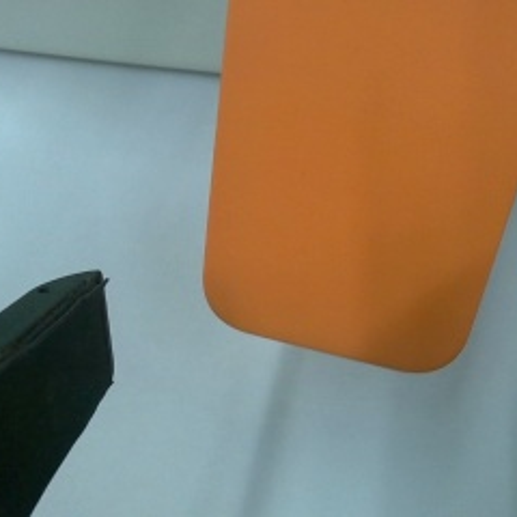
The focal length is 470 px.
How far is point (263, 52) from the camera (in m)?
0.096
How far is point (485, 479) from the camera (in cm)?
17.7
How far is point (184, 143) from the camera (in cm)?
27.2
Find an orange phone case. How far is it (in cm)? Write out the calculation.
Pixel: (382, 93)
Opposite edges: (216, 159), (516, 188)
Span in the image = sqrt((516 - 216)^2 + (188 - 159)^2) = 301 px
Actual span ≈ 6.5 cm
Depth = focal length * actual span / span in the image = 470 * 6.5 / 301 = 10.1 cm
